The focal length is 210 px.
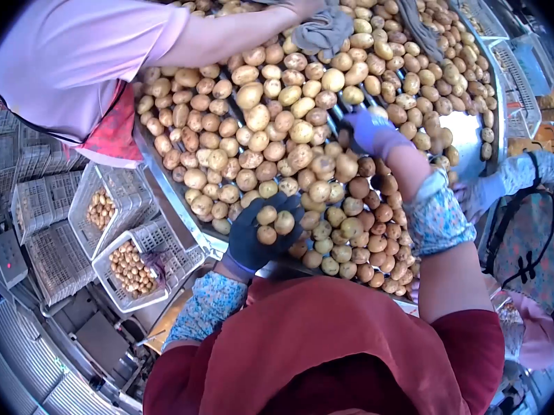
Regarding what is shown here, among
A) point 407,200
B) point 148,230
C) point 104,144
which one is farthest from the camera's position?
point 148,230

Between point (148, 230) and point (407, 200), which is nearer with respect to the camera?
point (407, 200)

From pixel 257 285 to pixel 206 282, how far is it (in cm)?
17.4

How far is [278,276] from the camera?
457 mm

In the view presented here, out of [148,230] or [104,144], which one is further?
[148,230]

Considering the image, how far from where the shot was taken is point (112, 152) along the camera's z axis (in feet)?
1.262

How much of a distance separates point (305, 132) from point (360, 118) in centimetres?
10.4

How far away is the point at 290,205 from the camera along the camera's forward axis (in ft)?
1.108

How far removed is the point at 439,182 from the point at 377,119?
156 mm

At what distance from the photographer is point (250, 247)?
34.0cm

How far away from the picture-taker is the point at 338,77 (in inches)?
14.14

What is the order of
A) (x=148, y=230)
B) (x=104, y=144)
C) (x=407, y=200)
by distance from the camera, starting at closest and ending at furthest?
(x=407, y=200), (x=104, y=144), (x=148, y=230)

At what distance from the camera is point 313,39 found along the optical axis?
0.309 metres

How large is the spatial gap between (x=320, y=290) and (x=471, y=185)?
46.1 centimetres

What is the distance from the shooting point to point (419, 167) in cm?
24.1

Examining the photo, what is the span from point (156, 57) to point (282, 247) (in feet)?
1.103

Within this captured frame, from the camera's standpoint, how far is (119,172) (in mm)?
856

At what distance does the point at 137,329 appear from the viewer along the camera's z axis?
1594 mm

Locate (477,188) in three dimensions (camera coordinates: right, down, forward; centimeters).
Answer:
(49.5, -5.6, 34.6)

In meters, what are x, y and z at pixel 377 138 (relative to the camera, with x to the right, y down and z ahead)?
(0.154, -0.107, 0.289)

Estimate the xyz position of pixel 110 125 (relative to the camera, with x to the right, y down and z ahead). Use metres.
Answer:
(-0.347, -0.177, 0.319)

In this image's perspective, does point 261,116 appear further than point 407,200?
Yes

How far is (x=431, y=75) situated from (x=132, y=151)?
764mm
